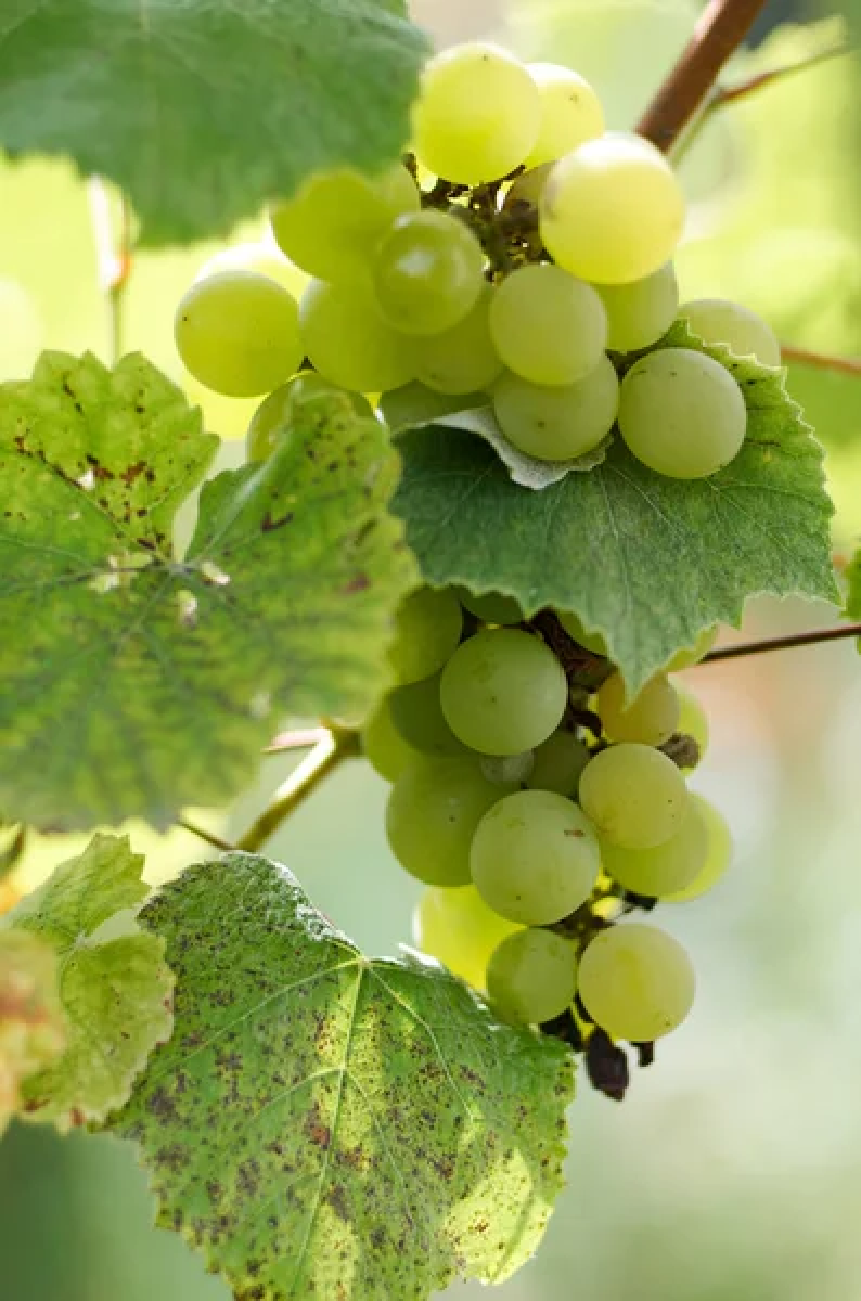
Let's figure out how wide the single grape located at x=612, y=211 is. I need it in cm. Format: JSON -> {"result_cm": 1.7}
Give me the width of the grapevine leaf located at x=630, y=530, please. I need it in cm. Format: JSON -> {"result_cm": 4.9}
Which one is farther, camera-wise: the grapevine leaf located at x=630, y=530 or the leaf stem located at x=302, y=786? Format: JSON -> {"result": "leaf stem"}
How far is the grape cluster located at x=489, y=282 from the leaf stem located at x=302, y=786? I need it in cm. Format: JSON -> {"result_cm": 8.8}
